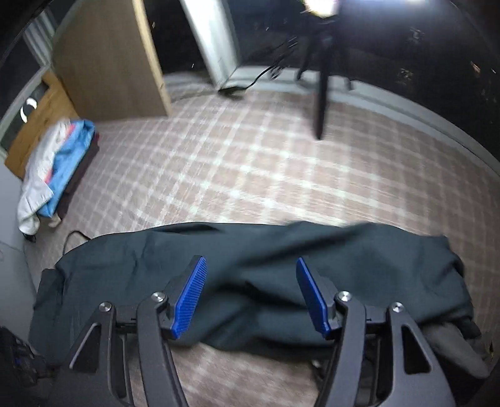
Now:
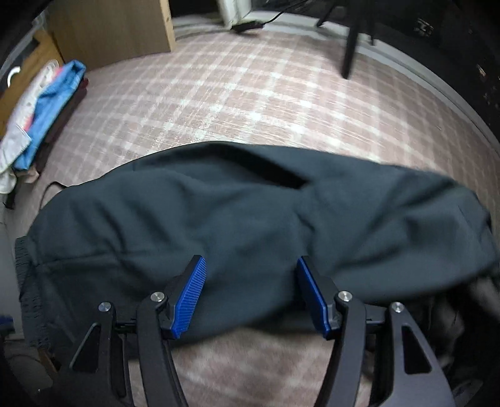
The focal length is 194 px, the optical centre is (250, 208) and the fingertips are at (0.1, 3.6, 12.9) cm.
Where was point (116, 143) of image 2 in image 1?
[129, 208]
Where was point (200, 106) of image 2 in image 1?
[193, 182]
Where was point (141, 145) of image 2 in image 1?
[149, 214]
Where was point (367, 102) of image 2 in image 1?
[336, 162]
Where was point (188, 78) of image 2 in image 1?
[183, 151]
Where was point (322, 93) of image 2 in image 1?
[295, 163]
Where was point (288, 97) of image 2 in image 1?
[264, 172]
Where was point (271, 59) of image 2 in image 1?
[252, 128]
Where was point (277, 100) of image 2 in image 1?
[255, 175]
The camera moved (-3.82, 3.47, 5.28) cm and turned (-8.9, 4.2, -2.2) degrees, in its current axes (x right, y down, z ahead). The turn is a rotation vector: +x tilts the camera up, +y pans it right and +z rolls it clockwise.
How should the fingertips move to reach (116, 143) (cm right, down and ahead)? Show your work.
Match in image 1: (129, 208)
Lens distortion: too large to triangulate
Estimated depth ≈ 18.6 cm
Right of the camera ≈ -16.6 cm
Down from the camera ≈ -8.0 cm
Offset = (right, down, depth) - fingertips = (-16.6, -8.0, 18.6) - (0.1, 3.6, 12.9) = (-16.7, -11.6, 5.7) cm
If I closed now, would that point be between the fingertips? no
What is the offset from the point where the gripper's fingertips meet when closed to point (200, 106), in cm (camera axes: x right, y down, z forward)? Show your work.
Match in image 1: (193, 182)
Lens distortion: too large to triangulate
Estimated depth ≈ 18.4 cm
Right of the camera ≈ -5.4 cm
Down from the camera ≈ -11.1 cm
Offset = (right, down, depth) - fingertips = (-5.4, -11.1, 18.4) - (0.1, 3.6, 12.9) = (-5.5, -14.7, 5.5) cm
If I closed now, would that point be between the fingertips? no
